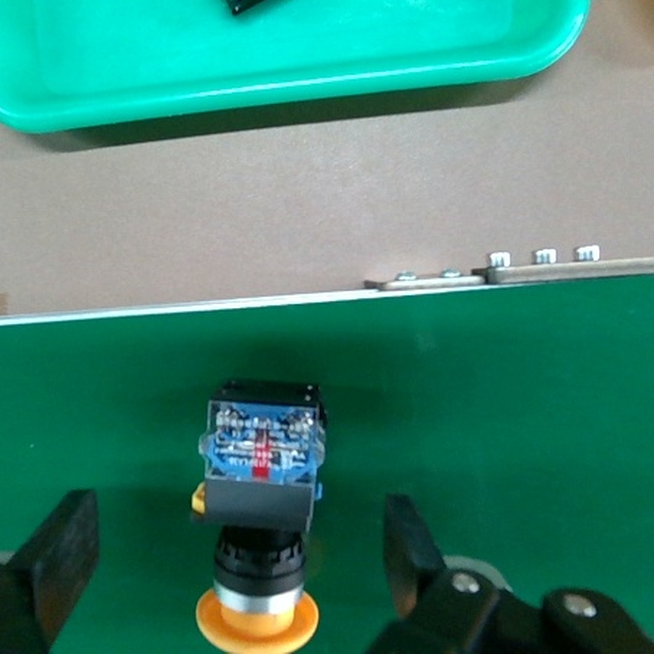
**Question:** how do i move the hand so it points straight at the yellow-orange button at pixel (258, 628), left/right and up/down
Give it in centimetres. Use signs: + is right and up.
**Answer:** +0.4, -2.6

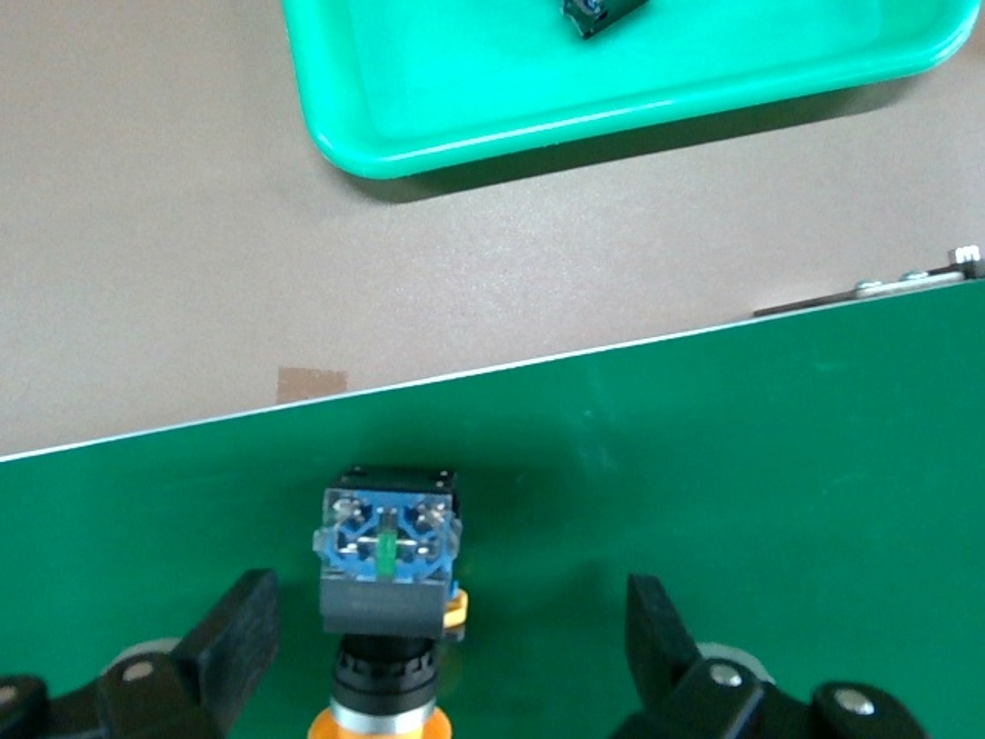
**Question:** how do i move the hand so it points straight at the yellow button at pixel (388, 578), left/right and up/down
Give it in centimetres. Use signs: + is right and up.
**Answer:** -1.6, +1.0

